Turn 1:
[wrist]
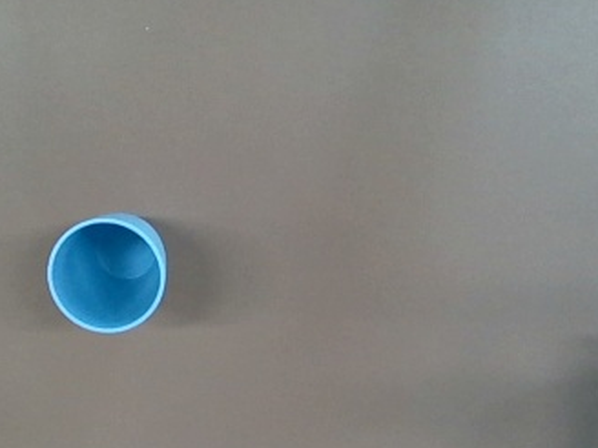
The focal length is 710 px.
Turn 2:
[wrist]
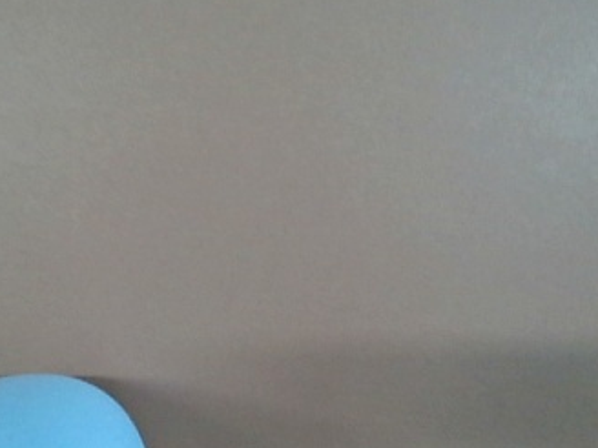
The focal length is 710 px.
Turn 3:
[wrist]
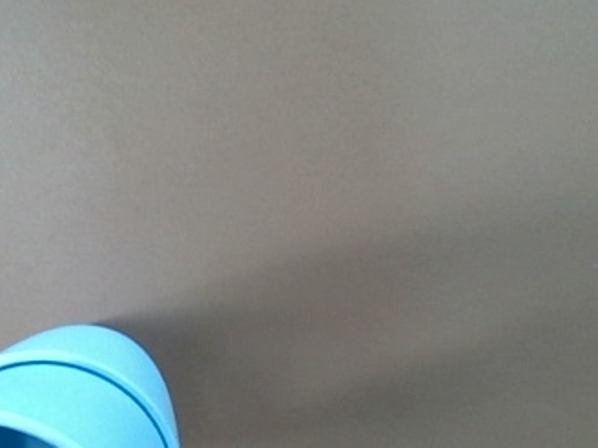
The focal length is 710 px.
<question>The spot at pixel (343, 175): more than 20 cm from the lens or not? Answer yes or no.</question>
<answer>Yes.</answer>
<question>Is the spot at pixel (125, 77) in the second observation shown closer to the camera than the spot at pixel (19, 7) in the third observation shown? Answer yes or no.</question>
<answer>Yes.</answer>
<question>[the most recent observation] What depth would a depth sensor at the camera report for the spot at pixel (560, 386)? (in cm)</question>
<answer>Around 32.4 cm.</answer>
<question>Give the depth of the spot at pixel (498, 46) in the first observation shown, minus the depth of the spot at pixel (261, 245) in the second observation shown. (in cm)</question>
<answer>35.5 cm.</answer>
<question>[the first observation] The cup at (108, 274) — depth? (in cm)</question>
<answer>Around 56.2 cm.</answer>
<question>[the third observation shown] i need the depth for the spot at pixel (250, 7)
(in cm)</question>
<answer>Around 29.8 cm.</answer>
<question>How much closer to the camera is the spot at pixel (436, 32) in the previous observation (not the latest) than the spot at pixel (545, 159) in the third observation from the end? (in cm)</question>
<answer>36.4 cm.</answer>
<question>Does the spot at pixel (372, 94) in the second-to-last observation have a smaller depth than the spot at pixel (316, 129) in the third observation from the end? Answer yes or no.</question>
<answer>Yes.</answer>
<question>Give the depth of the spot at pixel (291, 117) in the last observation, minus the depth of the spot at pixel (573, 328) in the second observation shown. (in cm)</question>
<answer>6.7 cm.</answer>
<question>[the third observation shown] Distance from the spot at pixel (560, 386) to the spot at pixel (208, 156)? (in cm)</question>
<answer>Around 18.6 cm.</answer>
